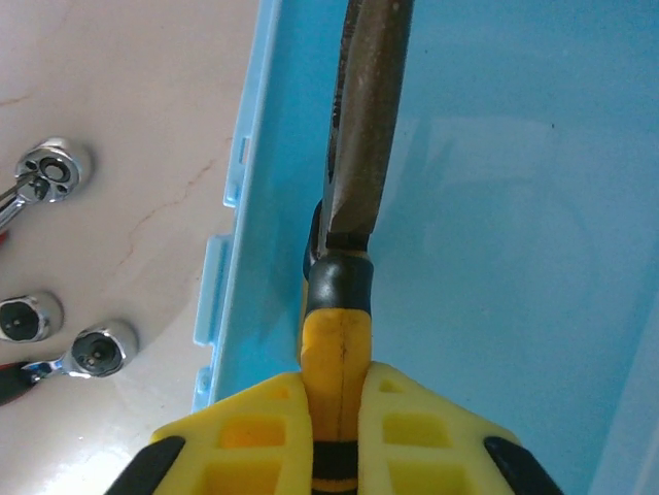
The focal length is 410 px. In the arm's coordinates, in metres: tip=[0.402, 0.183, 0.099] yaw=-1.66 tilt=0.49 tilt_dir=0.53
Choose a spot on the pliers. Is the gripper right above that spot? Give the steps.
Pliers: pixel (360, 134)
Going straight down, the gripper lands at: (387, 315)
Gap right in the picture: about 0.007 m (measured in the arm's xy plane; from this camera angle, the point appears left of the landing spot)
Gap up in the picture: about 0.057 m
Picture right, in the arm's axes = (cos(yaw), sin(yaw)) = (cos(-1.66), sin(-1.66)) = (-0.089, -0.996)
Picture up, in the arm's axes = (-sin(yaw), cos(yaw)) = (0.996, -0.089)
Move = gap right * picture right + gap up * picture up = 0.007 * (-0.089, -0.996) + 0.057 * (0.996, -0.089) = (0.056, -0.012) m
Target = tip + move = (0.402, 0.183) + (0.056, -0.012) = (0.458, 0.171) m
Distance to move = sqrt(0.056^2 + (-0.012)^2) = 0.057 m
Lined up (within 0.02 m)? 0.057 >= 0.02, so no
